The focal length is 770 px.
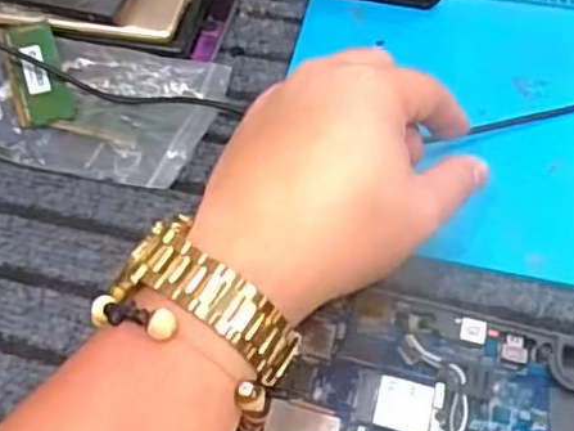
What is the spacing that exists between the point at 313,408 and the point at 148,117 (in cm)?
19.0

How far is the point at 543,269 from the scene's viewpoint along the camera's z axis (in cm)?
38.2

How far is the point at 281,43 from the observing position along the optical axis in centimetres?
47.8

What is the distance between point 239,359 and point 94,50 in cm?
24.3

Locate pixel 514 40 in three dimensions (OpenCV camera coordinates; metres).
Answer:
(0.140, -0.108, 0.478)

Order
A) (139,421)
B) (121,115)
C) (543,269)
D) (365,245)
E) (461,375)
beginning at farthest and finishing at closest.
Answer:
(121,115), (543,269), (461,375), (365,245), (139,421)

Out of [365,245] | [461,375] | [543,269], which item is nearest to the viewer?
[365,245]

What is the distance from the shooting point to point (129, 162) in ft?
1.33

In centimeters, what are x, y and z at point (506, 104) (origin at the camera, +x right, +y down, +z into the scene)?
(12.5, -6.4, 44.5)

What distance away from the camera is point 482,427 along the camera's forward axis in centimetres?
32.9

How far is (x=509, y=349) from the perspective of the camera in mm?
345

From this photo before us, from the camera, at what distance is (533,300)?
37.7 cm

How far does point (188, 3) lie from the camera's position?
46.8cm

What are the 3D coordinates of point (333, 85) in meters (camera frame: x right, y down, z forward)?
(0.019, -0.053, 0.312)

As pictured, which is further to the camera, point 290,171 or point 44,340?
point 44,340

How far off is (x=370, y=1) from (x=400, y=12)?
0.066ft

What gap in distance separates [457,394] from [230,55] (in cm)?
24.3

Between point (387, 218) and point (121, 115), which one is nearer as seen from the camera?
point (387, 218)

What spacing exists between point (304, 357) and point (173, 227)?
89 mm

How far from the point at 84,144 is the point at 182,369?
191 mm

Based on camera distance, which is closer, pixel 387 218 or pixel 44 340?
pixel 387 218

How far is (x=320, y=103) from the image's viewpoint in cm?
31.0

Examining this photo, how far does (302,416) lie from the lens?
32.8 cm
